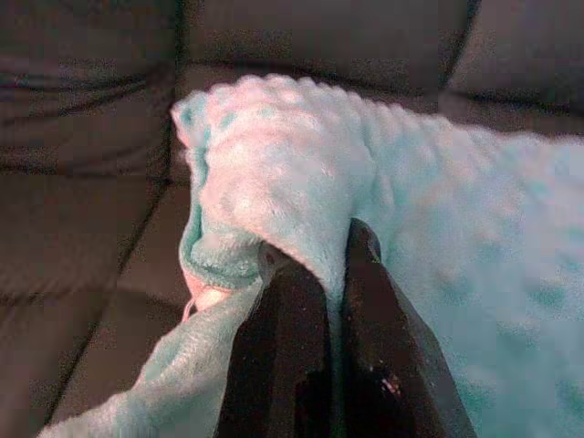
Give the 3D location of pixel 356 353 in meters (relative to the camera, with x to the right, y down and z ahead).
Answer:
(0.010, 0.022, 0.061)

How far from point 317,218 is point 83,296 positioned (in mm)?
521

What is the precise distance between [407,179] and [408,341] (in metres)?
0.09

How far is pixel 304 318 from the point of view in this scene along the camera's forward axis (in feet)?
0.21

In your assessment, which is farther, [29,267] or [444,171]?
[29,267]

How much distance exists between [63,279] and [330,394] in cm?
55.2

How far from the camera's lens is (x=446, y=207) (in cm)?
13.1

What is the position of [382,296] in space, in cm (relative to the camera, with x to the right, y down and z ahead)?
(1.6, 1.4, 6.8)

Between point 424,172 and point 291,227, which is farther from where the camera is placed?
point 424,172

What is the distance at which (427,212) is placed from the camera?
129 millimetres

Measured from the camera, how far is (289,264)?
0.08 meters

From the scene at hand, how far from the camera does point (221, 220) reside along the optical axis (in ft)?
0.33

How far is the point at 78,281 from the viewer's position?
0.51 meters

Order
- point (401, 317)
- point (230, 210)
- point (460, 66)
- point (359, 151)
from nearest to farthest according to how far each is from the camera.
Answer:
1. point (401, 317)
2. point (230, 210)
3. point (359, 151)
4. point (460, 66)

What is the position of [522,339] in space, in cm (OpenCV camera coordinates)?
(6.0, 3.1, 9.6)

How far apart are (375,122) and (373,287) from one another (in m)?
0.09

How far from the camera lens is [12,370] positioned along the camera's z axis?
41.2cm

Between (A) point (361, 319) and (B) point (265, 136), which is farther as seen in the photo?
(B) point (265, 136)

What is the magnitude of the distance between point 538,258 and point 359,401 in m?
0.09

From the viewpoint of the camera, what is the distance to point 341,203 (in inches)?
3.65

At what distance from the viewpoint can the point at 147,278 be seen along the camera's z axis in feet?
1.83

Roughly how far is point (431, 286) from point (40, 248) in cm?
58.6

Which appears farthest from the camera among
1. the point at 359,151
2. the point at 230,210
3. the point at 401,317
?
the point at 359,151
